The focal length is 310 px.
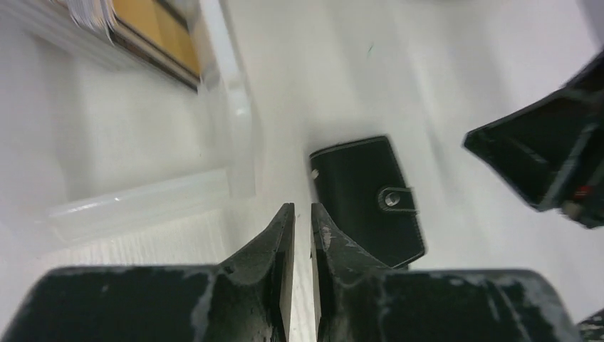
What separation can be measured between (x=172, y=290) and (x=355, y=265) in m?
0.053

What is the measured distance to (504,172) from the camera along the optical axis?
7.88 inches

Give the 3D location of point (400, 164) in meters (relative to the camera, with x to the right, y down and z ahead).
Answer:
(0.084, -0.006, 0.275)

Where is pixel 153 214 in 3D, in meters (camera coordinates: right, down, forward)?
(-0.088, 0.025, 0.175)

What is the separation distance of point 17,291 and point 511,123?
313 mm

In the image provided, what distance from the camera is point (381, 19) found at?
301 millimetres

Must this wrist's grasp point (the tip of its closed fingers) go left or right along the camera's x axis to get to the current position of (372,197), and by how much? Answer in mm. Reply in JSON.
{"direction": "right", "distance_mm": 54}

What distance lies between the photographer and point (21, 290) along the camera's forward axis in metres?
0.176

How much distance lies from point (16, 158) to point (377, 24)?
0.304m

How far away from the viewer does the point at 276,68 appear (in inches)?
10.05

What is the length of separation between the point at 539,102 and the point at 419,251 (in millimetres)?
134

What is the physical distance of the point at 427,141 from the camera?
290 millimetres

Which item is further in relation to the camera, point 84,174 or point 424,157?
point 424,157

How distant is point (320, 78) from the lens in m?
0.267

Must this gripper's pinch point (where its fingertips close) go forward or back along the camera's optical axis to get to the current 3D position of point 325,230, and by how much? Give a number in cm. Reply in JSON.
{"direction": "back", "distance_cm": 4.5}

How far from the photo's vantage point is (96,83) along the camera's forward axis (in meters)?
0.210

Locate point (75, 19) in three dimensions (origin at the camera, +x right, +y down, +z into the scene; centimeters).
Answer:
(-11.0, -7.2, 14.5)

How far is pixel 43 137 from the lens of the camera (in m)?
0.194

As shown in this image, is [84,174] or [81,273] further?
[84,174]

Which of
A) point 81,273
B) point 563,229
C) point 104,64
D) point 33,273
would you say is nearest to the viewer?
point 81,273

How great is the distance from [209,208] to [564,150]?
216 mm

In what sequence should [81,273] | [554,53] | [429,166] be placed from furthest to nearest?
[554,53] → [429,166] → [81,273]

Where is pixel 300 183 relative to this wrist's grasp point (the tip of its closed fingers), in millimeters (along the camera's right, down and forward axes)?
(-3, -10, 93)

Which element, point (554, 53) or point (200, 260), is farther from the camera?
point (554, 53)

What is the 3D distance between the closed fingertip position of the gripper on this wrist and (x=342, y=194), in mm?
90

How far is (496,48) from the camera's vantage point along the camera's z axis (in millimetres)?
347

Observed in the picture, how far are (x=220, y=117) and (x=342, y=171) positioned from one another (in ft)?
0.334
